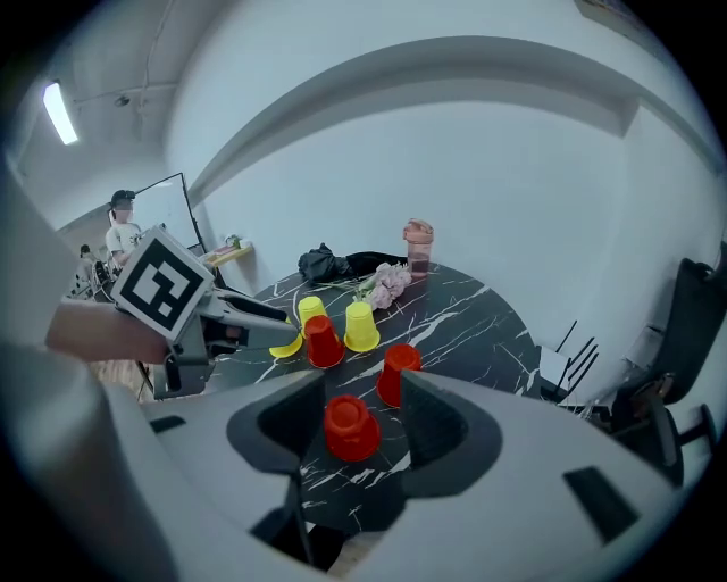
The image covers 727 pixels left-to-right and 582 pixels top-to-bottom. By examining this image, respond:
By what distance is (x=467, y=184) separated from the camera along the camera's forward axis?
0.482 m

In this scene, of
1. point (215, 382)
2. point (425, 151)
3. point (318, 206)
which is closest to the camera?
point (215, 382)

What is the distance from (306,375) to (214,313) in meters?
0.112

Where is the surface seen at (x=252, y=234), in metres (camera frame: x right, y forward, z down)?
(-0.893, 1.224, -0.440)

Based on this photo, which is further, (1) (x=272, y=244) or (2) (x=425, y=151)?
(1) (x=272, y=244)

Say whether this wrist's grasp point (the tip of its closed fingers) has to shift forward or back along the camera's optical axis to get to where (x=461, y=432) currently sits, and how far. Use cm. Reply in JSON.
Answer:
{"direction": "back", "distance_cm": 6.0}

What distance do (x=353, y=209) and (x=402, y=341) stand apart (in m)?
0.628

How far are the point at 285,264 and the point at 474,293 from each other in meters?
1.163

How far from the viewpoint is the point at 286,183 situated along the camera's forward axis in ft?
2.731

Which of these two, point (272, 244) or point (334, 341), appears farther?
point (272, 244)

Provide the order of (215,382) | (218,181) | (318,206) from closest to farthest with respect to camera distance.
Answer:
(215,382), (318,206), (218,181)

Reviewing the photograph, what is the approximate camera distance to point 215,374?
0.887ft

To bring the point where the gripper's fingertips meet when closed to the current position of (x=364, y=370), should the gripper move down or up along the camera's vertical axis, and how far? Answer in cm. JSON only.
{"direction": "down", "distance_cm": 9.0}

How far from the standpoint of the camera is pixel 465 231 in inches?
22.14

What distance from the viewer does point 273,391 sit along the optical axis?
5.9cm

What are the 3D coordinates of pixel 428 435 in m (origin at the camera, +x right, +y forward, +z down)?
(0.033, 0.067, 0.074)

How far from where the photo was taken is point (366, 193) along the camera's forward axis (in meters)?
0.672

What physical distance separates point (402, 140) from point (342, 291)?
58.9 cm

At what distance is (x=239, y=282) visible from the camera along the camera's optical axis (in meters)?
1.854

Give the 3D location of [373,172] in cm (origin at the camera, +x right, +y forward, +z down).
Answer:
(4.4, 61.2, -47.0)

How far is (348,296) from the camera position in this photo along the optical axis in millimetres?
498

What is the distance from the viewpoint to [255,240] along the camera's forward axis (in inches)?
49.06

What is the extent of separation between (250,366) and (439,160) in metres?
0.805

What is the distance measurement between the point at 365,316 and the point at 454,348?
188 mm

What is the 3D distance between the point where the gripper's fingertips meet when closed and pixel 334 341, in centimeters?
19.3

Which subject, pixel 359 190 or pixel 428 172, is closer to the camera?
pixel 428 172

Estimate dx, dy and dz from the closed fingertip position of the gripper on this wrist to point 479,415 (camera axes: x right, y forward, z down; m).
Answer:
(0.050, -0.060, -0.007)
